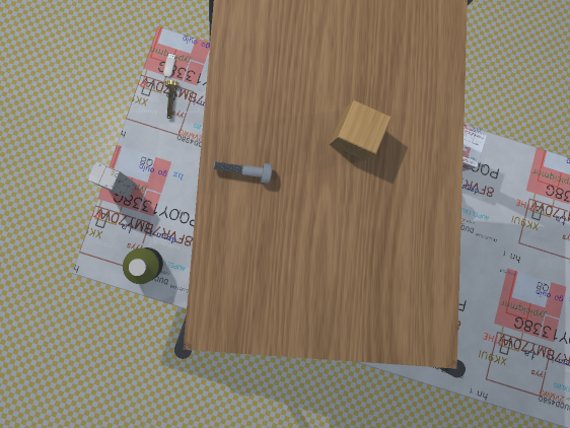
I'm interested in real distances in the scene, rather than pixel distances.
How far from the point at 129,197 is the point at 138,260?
19.1 centimetres

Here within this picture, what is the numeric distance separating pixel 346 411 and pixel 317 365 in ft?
0.585

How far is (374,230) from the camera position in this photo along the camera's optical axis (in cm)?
54.2

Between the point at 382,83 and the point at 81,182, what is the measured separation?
58.24 inches

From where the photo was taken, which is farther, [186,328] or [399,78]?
[399,78]

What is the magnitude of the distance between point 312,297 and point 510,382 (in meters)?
0.813

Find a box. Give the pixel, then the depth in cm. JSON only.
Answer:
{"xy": [111, 180], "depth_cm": 88.7}

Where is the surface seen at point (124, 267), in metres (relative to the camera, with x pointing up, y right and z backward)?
(-0.098, -0.296, -0.966)

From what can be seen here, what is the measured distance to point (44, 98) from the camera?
1787 millimetres

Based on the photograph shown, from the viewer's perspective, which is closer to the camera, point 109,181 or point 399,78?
point 399,78

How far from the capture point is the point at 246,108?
0.531 meters

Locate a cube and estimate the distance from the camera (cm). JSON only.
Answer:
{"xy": [360, 130], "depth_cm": 50.5}

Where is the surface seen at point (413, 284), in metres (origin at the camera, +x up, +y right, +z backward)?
(-0.069, 0.126, -0.545)

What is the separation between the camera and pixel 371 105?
54.9cm

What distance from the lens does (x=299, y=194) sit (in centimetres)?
53.4

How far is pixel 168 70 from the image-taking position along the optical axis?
109.0 centimetres

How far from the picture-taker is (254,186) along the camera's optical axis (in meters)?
0.528

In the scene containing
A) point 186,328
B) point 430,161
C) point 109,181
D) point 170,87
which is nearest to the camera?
point 186,328

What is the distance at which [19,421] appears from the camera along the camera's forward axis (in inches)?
68.10

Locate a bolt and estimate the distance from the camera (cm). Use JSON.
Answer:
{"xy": [246, 169], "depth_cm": 51.3}
